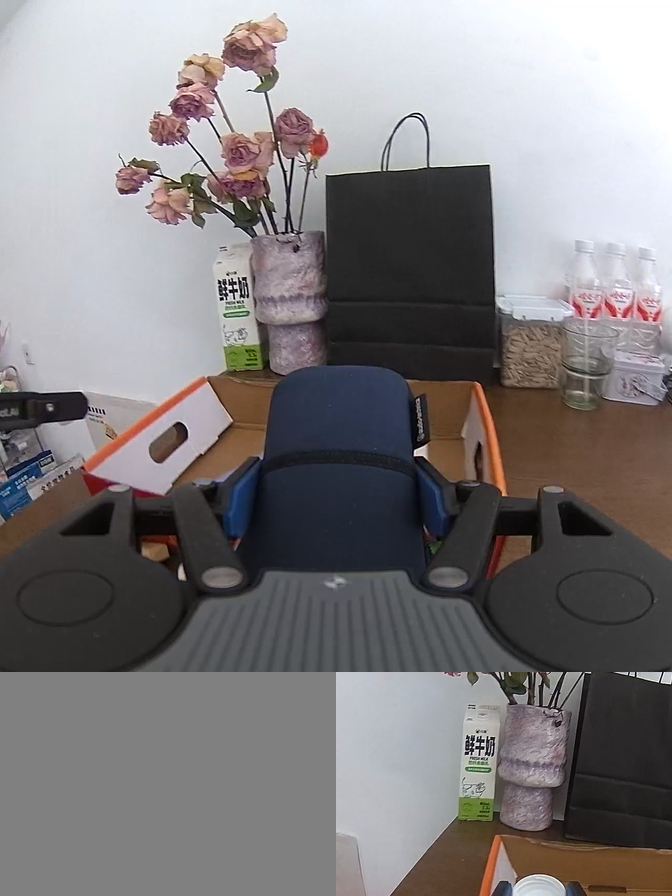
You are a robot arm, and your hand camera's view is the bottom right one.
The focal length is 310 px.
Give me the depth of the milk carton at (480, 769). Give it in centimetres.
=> 58.8
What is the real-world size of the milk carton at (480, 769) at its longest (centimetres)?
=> 23.3
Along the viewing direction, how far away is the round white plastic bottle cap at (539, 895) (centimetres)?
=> 15.2
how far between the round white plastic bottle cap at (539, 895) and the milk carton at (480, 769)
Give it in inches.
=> 18.5
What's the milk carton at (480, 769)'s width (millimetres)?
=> 69
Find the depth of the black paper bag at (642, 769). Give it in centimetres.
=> 55.1
